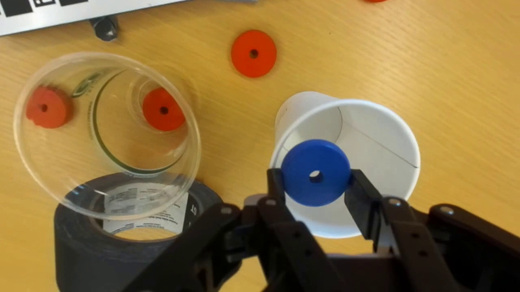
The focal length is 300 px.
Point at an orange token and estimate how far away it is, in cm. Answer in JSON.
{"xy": [253, 50], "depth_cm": 24.2}
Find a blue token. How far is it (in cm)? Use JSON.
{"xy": [315, 163], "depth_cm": 16.1}
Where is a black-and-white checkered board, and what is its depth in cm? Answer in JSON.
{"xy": [26, 14], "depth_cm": 21.2}
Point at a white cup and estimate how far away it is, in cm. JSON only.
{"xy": [391, 163], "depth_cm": 18.9}
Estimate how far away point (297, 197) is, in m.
0.166
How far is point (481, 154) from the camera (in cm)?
29.4
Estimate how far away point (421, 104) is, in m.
0.273
